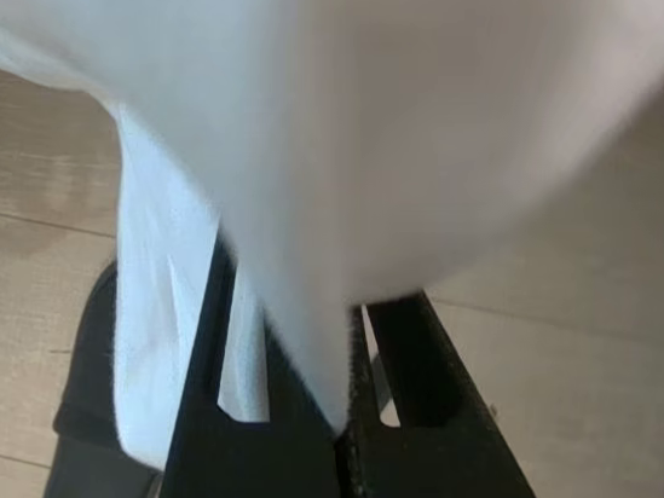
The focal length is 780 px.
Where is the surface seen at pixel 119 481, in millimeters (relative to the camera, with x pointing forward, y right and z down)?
(620, -172, 187)

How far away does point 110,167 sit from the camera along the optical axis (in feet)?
2.086

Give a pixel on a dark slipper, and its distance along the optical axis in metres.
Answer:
(99, 462), 0.618 metres

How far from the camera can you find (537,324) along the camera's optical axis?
2.145 ft

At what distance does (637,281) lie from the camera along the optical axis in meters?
0.642

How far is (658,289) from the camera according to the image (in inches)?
25.27

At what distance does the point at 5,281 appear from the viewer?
641 millimetres

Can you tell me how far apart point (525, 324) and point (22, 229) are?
1.388ft

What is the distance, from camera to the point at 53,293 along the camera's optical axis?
0.641 meters

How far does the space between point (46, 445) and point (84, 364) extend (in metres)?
0.088

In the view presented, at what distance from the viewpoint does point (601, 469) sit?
0.665 meters

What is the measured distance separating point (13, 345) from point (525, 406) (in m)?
0.429

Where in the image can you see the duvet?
[246, 0]

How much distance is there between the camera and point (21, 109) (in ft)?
2.069

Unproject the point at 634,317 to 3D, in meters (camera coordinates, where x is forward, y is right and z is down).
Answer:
(0.647, 0.235, 0.053)

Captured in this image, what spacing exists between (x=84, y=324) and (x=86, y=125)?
16.7cm
